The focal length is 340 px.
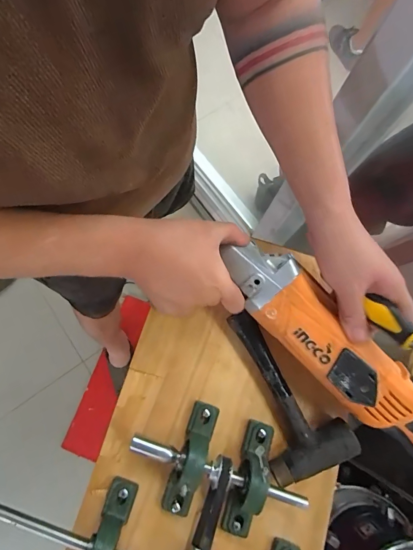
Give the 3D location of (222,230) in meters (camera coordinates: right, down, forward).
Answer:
(0.018, -0.050, 0.371)

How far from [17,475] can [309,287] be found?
1229 millimetres

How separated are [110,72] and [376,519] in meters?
1.125

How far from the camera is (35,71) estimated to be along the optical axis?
0.203 meters

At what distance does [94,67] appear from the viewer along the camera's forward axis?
22.6 cm

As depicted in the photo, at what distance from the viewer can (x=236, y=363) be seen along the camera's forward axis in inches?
17.77

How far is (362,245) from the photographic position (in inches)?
13.88

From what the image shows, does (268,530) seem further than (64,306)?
No

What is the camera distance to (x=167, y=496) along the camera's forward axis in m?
0.406

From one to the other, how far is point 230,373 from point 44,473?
109.5cm

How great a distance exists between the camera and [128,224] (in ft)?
1.078

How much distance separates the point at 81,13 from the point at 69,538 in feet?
1.576

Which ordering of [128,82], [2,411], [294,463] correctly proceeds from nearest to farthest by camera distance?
1. [128,82]
2. [294,463]
3. [2,411]

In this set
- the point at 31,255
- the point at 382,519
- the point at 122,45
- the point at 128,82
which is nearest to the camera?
the point at 122,45

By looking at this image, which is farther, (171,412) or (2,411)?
(2,411)

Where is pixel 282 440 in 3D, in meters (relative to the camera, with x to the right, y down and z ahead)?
(0.095, 0.205, 0.435)

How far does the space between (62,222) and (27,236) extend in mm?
32

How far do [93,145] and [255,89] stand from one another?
0.701ft

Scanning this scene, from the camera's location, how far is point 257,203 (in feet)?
4.335

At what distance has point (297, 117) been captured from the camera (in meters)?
0.362

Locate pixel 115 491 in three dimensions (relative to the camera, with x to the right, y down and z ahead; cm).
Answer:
(-10.7, 25.2, 40.1)

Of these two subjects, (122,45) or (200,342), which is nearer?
(122,45)

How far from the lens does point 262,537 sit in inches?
16.39
